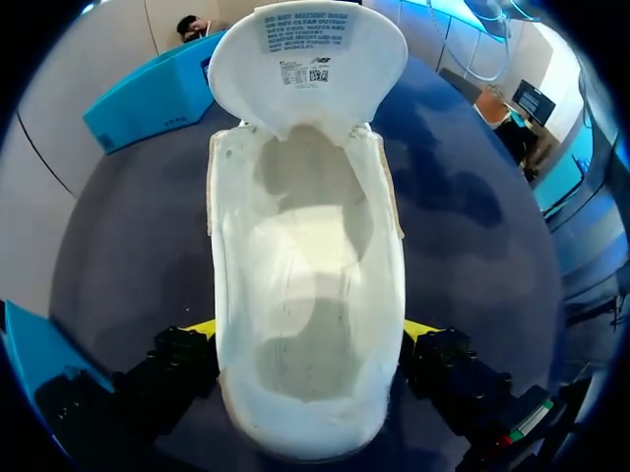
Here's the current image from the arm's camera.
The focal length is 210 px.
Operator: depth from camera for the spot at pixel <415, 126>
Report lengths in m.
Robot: 0.270 metres
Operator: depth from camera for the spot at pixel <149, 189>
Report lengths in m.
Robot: 0.217 metres
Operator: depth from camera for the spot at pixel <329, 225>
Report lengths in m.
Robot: 0.156 metres
